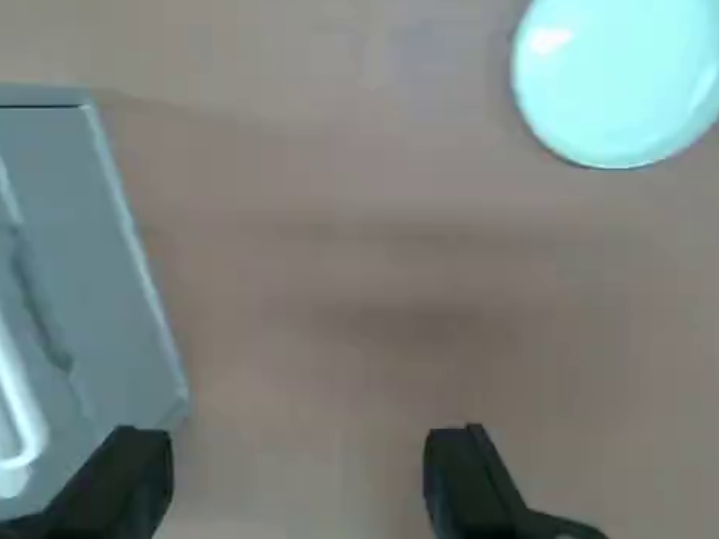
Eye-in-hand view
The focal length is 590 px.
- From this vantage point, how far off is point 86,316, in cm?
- 50.2cm.
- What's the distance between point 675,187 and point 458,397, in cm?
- 29.0cm.
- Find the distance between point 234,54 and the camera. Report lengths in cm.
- 55.3cm.
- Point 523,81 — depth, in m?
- 0.526m.
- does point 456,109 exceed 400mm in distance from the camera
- Yep.
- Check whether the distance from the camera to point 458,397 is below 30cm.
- Nope.
